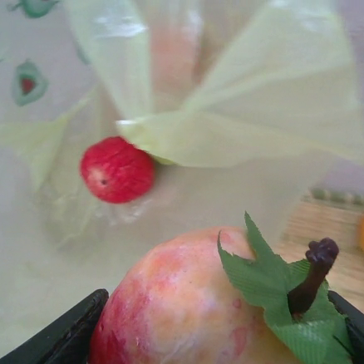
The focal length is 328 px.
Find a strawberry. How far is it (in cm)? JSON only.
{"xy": [117, 169], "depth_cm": 30.8}
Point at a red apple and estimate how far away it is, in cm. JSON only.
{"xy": [188, 324], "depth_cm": 6.2}
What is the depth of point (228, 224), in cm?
30.8
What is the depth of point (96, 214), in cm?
35.8
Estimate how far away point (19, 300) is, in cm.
34.8
